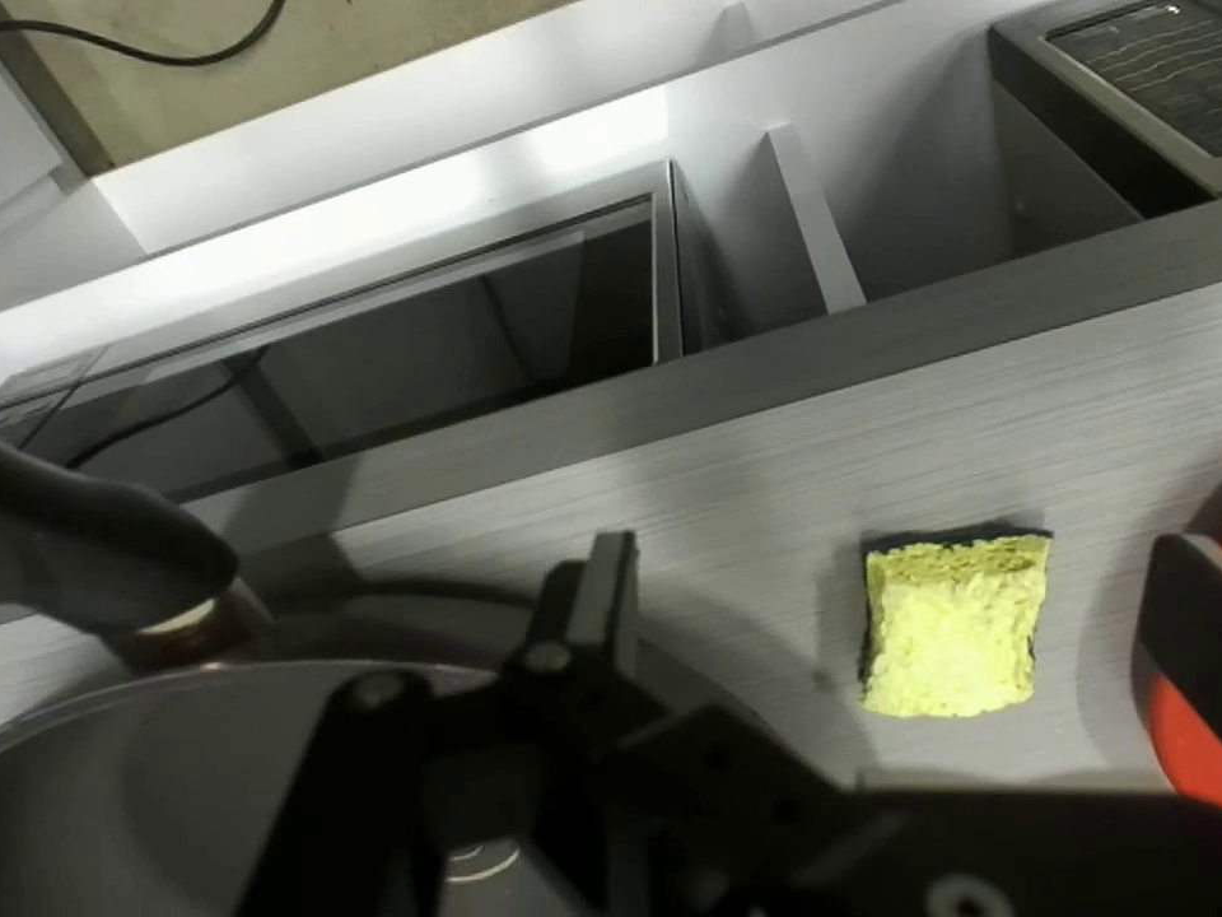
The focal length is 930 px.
Q: If I drew a straight line from the yellow sponge seen at (955,594) to the handle seen at (73,545), how long would it be, in centimetres?
A: approximately 21.6 centimetres
Q: Would a ruler show the yellow sponge as wider than 11 centimetres?
A: nope
Q: Depth check: which is nearer the camera, the handle or the yellow sponge?
A: the handle
